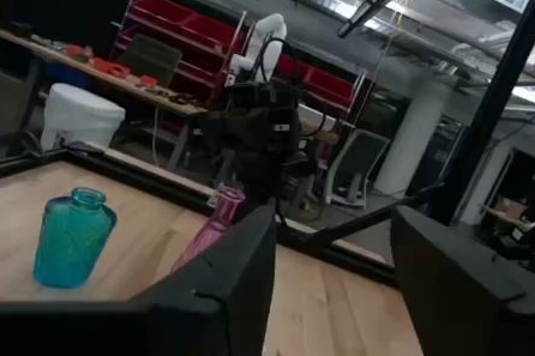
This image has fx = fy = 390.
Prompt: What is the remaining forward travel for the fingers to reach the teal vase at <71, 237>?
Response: Ignoring sideways offset, the teal vase at <71, 237> is ahead of the fingertips along the gripper's pointing direction by 244 mm.

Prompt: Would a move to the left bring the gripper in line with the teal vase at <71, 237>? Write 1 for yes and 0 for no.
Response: 1

